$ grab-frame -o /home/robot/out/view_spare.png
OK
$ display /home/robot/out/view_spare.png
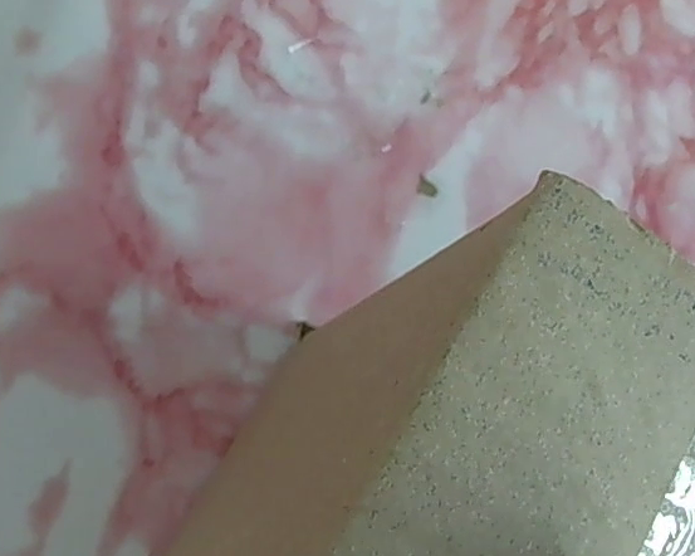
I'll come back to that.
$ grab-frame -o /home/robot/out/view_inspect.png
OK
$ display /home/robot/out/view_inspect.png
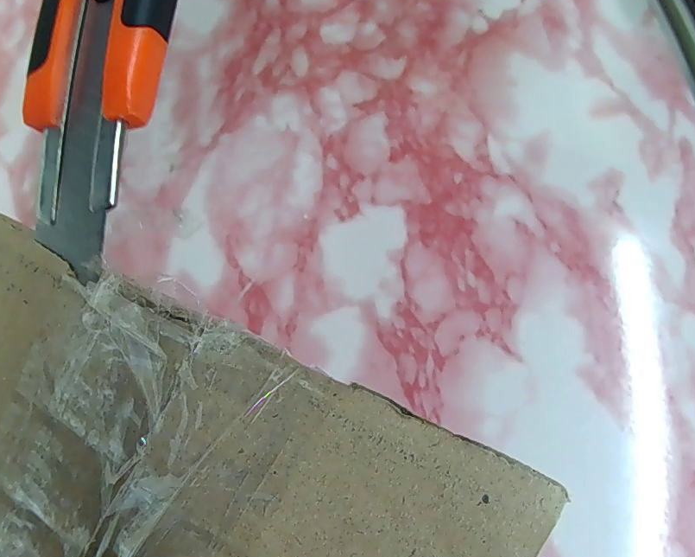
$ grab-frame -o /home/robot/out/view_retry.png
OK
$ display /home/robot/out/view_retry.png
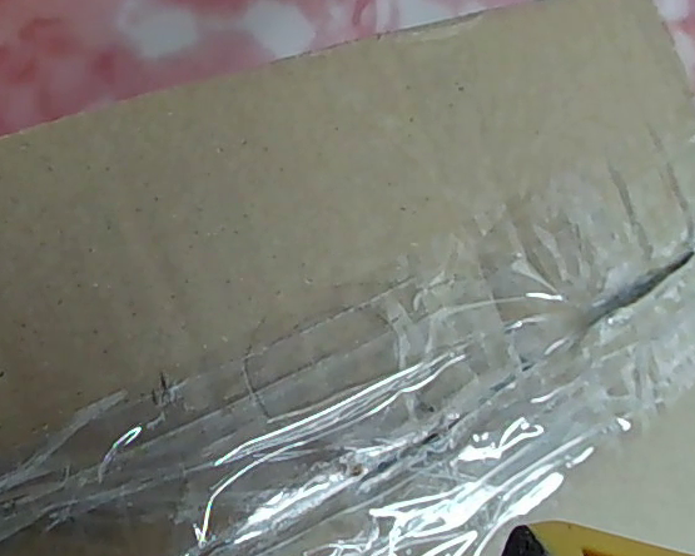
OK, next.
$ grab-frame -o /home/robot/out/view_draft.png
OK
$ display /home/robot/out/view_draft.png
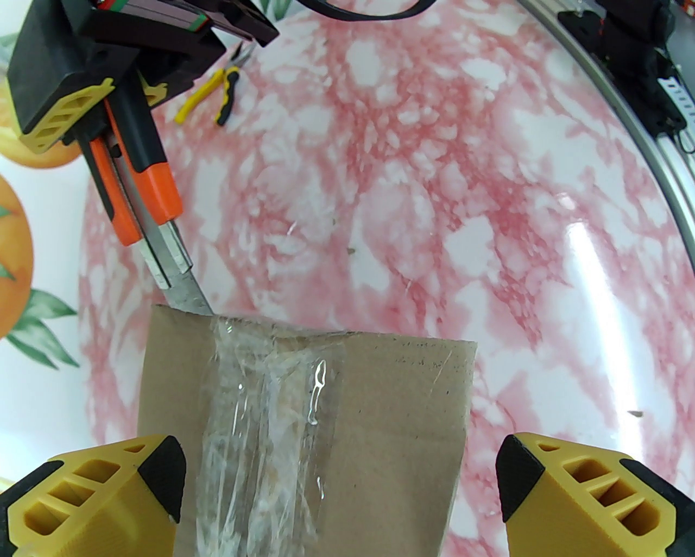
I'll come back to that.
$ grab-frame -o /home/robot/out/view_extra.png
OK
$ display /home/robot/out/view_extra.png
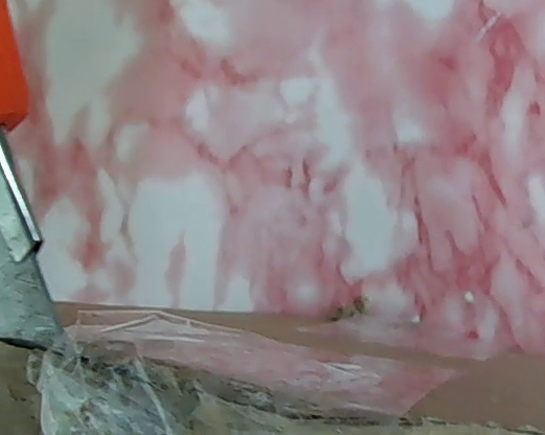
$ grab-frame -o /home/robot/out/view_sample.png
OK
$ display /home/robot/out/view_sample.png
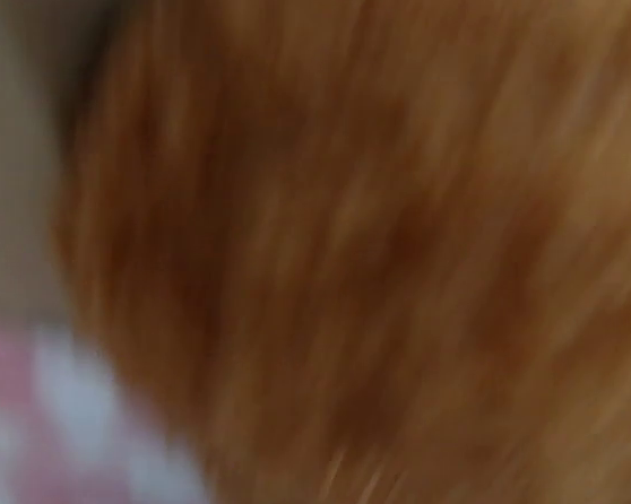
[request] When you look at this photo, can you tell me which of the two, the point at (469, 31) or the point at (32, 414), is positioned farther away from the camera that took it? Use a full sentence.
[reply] Between the point at (469, 31) and the point at (32, 414), the more distant from the lens is the point at (32, 414).
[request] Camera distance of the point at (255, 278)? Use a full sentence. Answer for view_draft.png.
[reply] The distance from the camera to the point at (255, 278) is 32.6 centimetres.
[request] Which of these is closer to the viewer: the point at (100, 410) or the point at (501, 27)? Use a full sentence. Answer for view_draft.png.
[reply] From the camera's viewpoint, the closer of the point at (100, 410) and the point at (501, 27) is the point at (501, 27).
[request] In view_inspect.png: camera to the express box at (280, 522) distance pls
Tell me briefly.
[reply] The express box at (280, 522) sits 8.6 centimetres from the camera.
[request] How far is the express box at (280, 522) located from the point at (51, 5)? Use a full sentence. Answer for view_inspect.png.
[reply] The point at (51, 5) lies at a distance from the express box at (280, 522) of about 11.7 centimetres.
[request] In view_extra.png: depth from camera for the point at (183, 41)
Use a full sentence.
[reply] In camera coordinates, the point at (183, 41) has a depth of 28.7 centimetres.
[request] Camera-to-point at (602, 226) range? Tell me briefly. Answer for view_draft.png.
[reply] The depth of the point at (602, 226) is 23.3 centimetres.
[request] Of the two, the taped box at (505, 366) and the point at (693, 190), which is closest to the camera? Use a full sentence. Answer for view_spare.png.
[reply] When the taped box at (505, 366) and the point at (693, 190) are compared by distance to the camera, the closer is the taped box at (505, 366).
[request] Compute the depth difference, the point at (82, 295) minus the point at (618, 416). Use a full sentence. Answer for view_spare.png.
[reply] The camera's distance to the point at (82, 295) is greater than its distance to the point at (618, 416) by 14.9 centimetres.
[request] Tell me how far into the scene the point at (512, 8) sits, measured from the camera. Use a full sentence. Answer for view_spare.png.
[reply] From where the picture was taken, the point at (512, 8) is about 29.6 centimetres away.
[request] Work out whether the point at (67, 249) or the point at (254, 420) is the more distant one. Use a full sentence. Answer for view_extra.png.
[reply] Of the point at (67, 249) and the point at (254, 420), the one farther from the camera is the point at (67, 249).
